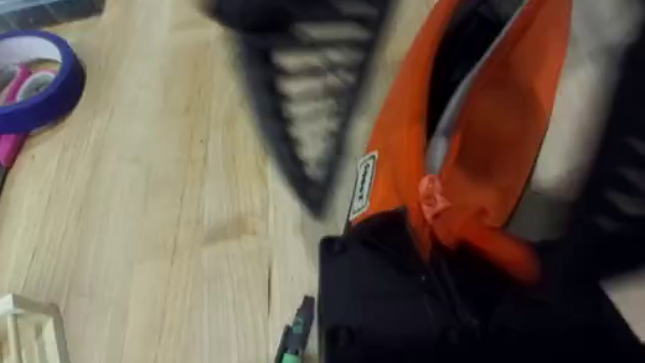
Can you tell how far the bag at (478, 143) is from the camera (cm)? No need to be exact.
Answer:
~20 cm
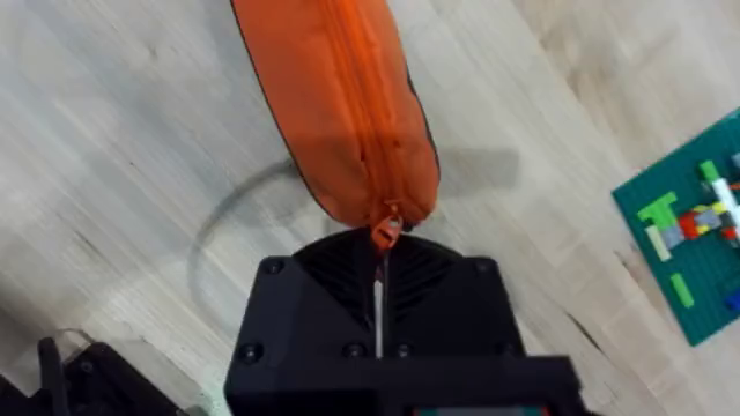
Can you tell how far the green baseplate at (664, 310) is from the camera (cm)? No need to be exact.
Answer:
~36 cm
